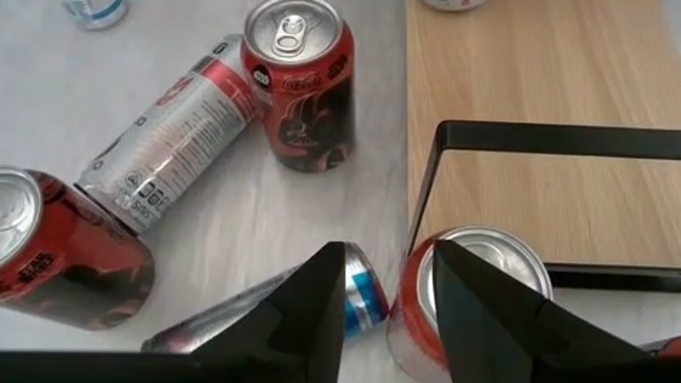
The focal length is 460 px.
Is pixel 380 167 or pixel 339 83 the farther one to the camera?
pixel 380 167

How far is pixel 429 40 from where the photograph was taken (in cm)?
34.7

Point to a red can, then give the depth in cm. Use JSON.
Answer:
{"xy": [416, 323], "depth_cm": 19.4}

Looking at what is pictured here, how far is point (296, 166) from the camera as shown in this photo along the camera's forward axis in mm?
338

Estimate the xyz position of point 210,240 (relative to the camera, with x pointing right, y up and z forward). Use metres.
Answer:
(-0.094, -0.035, 0.335)

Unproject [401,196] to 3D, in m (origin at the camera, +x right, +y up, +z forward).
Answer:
(0.046, -0.004, 0.346)

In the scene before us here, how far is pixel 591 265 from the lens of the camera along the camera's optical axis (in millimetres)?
273

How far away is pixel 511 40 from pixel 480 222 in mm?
150

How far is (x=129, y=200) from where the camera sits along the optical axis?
0.961 feet

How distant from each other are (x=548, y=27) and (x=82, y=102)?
1.259ft

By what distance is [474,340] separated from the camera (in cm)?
7.9

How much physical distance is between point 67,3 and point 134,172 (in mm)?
202

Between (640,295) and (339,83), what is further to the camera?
(640,295)

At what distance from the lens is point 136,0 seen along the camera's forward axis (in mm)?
436

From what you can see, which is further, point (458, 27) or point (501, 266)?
point (458, 27)

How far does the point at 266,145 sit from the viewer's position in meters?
0.367

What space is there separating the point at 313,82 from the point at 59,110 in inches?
10.26

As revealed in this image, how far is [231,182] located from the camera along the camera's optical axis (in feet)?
1.162
